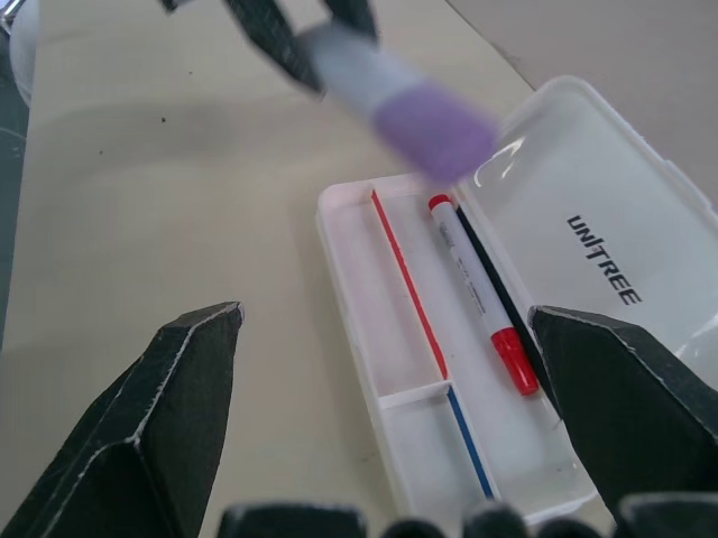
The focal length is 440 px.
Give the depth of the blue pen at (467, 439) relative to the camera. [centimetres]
20.5 cm.
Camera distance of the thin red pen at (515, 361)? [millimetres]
217 mm.
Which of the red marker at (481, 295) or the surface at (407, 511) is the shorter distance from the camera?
The surface at (407, 511).
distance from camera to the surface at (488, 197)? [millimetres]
262 mm.
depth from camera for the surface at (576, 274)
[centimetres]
21.8 cm.
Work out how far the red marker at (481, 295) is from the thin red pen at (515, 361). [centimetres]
4.0 cm.
